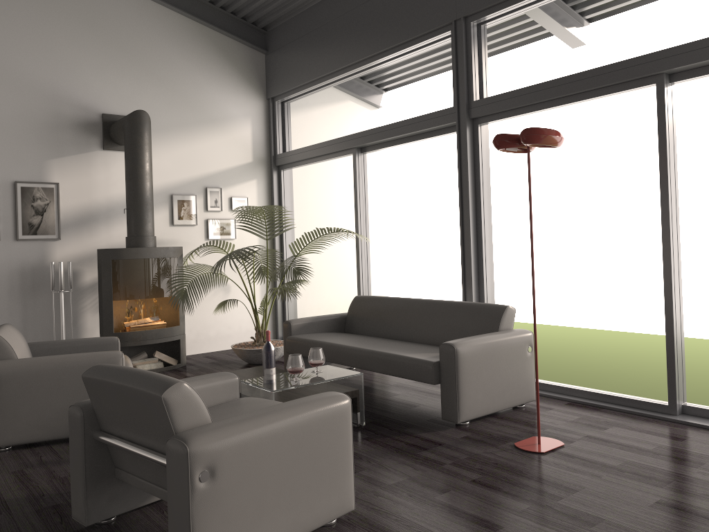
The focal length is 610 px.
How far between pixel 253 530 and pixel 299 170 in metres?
6.12

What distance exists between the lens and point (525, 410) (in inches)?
167

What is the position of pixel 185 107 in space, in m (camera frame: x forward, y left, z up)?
(7.08, 1.95, 1.56)

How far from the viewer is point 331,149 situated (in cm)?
673

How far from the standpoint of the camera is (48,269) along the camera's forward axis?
20.2ft

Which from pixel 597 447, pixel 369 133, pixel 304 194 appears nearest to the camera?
pixel 597 447

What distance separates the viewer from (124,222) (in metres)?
6.62

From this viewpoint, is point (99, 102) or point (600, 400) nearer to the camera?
point (600, 400)

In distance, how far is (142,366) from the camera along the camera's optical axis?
601cm

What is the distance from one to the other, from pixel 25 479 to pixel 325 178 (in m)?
5.61

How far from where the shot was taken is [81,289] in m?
6.33

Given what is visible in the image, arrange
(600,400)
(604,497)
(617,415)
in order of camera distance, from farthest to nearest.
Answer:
(600,400), (617,415), (604,497)

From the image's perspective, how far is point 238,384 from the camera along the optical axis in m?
3.19

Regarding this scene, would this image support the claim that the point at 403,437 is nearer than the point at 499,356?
Yes

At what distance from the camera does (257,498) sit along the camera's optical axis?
7.38 feet

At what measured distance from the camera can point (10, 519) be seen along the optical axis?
9.04ft

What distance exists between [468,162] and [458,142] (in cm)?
21

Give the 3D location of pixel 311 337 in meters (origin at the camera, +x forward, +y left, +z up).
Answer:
(5.21, 0.37, -0.80)

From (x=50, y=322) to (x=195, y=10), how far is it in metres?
3.85

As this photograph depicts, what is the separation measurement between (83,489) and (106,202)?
4.44 metres

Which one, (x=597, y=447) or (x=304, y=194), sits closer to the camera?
(x=597, y=447)

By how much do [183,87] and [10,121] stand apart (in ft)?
6.14

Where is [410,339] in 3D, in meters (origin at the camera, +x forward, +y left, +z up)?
(5.03, -0.46, -0.80)
